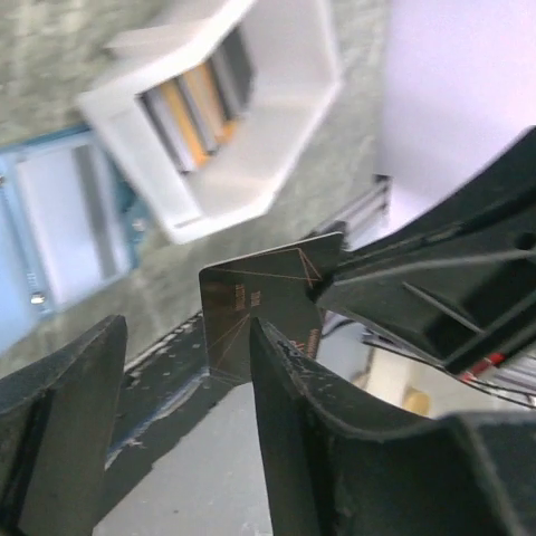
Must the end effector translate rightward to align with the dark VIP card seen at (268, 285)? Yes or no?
yes

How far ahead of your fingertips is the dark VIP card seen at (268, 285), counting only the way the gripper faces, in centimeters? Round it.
2

